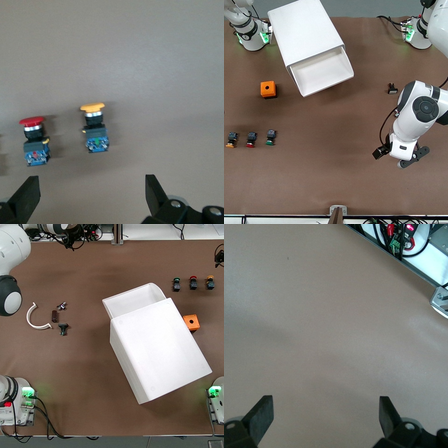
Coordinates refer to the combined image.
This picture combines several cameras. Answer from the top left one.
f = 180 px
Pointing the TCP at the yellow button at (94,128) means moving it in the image up.
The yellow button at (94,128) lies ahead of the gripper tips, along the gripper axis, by 129 mm.
